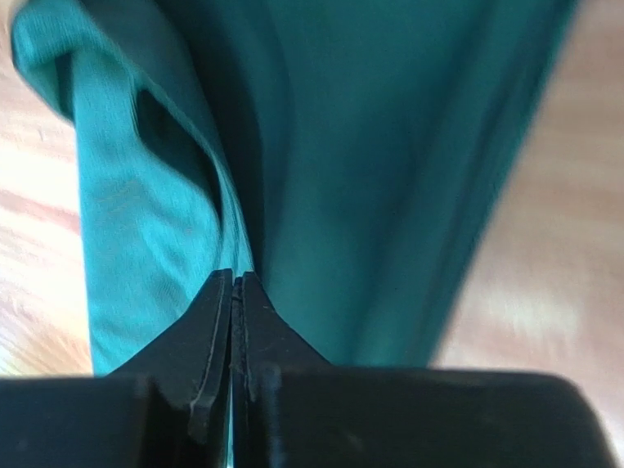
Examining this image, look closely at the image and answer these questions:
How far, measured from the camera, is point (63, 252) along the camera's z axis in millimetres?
269

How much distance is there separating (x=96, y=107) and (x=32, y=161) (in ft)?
0.255

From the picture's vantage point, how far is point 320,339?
19.2 cm

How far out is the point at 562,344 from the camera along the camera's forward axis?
0.153 metres

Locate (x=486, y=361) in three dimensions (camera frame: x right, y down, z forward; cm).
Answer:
(5.1, 3.8, 16.7)

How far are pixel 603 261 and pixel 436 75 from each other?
6.0 centimetres

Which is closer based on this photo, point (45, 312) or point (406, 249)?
point (406, 249)

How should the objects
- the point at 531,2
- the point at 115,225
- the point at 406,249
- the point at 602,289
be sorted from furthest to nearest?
the point at 115,225
the point at 406,249
the point at 602,289
the point at 531,2

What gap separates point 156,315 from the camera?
0.239 meters

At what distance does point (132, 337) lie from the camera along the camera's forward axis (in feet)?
0.832

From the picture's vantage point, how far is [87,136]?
20.2cm

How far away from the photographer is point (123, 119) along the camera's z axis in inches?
7.52

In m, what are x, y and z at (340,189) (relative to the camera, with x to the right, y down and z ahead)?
(0.008, -0.014, 0.163)

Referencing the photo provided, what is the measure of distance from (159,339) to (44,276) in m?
0.240

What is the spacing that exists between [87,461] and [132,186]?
190 millimetres

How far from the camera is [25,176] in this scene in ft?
0.836

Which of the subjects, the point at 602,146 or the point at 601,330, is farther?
the point at 601,330

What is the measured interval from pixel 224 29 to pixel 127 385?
0.146 meters

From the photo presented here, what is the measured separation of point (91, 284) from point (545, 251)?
19.8cm

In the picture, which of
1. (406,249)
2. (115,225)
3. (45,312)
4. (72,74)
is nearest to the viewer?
(406,249)

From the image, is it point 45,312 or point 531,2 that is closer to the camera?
point 531,2

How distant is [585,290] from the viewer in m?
0.143

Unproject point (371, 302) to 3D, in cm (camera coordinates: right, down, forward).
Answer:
(1.8, 2.2, 17.6)
